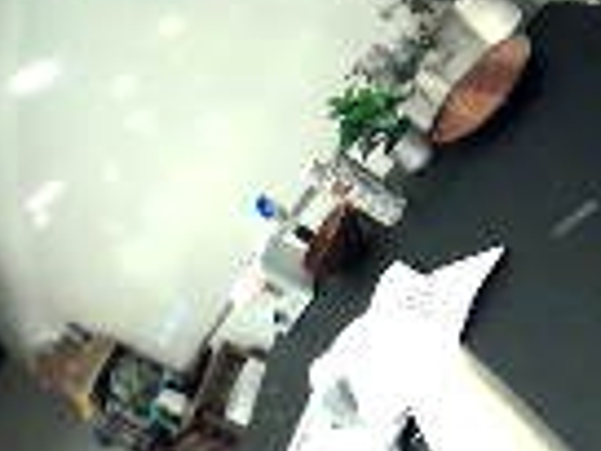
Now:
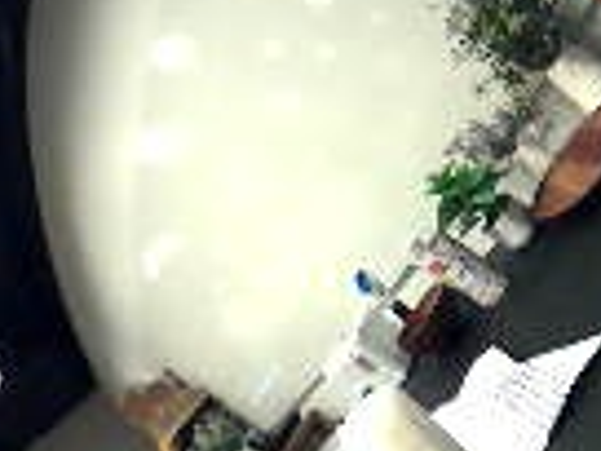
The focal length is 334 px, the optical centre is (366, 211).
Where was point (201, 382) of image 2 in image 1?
[106, 330]
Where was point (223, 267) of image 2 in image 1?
[115, 206]
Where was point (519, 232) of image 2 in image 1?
[417, 155]
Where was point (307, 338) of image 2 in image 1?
[210, 269]
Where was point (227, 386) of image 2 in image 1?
[134, 330]
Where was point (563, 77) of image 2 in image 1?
[470, 10]
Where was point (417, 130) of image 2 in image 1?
[314, 53]
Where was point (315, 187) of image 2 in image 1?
[209, 113]
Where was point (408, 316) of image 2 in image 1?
[312, 239]
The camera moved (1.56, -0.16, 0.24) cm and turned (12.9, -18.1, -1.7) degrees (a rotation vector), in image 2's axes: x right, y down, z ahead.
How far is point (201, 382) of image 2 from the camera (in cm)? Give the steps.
Same point in image 1: (106, 330)
Lens distortion: too large to triangulate
Depth by eye ≈ 217.3 cm
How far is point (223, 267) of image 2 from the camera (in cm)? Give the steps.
Same point in image 1: (115, 206)
Lens distortion: too large to triangulate
Depth by eye ≈ 144.6 cm
